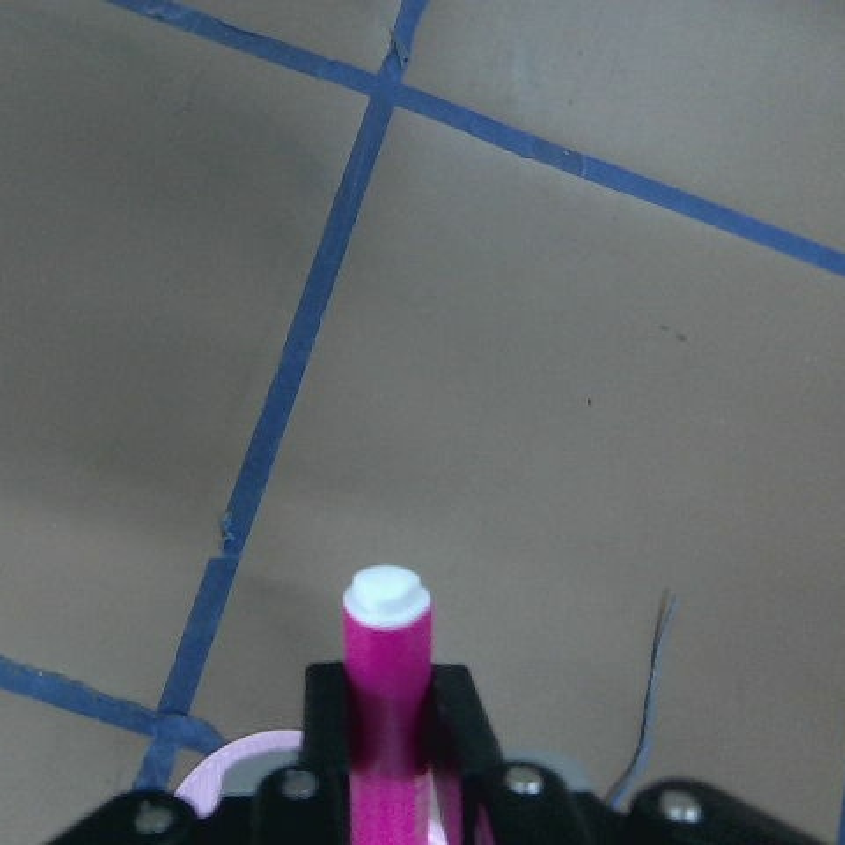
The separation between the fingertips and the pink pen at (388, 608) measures 3.2cm.
